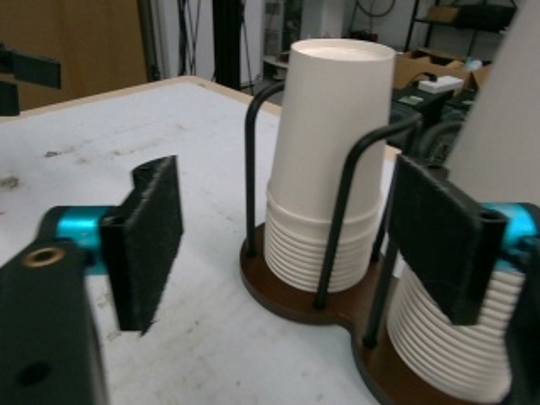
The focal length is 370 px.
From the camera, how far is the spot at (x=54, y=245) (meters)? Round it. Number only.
0.07
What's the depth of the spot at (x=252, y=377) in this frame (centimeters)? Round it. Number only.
21
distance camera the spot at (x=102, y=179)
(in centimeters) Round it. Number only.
37
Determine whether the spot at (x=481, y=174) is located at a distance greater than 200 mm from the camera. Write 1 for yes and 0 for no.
0
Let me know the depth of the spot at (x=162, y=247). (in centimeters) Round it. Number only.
9
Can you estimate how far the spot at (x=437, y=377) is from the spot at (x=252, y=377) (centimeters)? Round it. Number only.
10
